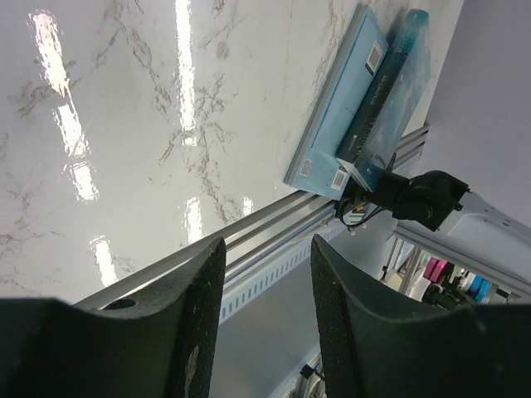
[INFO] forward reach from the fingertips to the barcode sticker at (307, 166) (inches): 7.8
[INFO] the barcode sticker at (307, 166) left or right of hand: right
